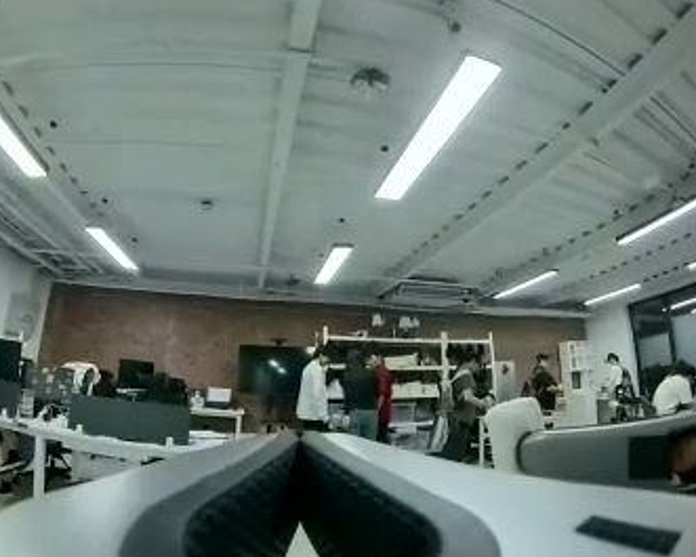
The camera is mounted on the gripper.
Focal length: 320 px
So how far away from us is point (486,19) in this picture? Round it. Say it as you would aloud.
one hundred thirty-six centimetres
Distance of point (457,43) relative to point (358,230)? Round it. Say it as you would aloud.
two hundred twenty-seven centimetres
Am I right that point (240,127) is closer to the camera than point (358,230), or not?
yes
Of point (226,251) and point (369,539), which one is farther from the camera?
point (226,251)
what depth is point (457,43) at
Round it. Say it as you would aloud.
one hundred fifty-one centimetres
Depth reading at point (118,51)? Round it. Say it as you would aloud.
one hundred twenty-six centimetres
